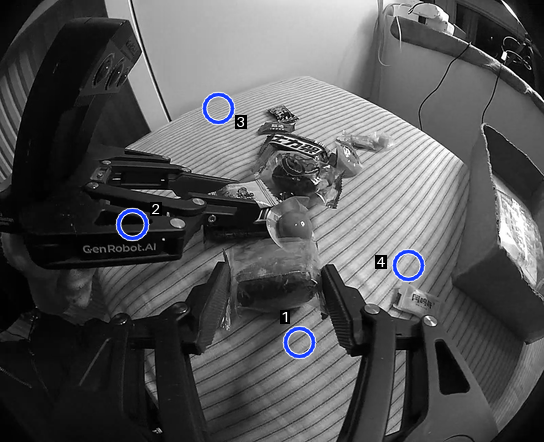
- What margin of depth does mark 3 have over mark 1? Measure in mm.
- roughly 190 mm
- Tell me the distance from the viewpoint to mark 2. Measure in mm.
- roughly 76 mm
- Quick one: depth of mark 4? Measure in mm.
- roughly 136 mm
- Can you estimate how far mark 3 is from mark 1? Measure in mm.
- roughly 336 mm
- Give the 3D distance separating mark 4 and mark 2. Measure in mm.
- roughly 182 mm
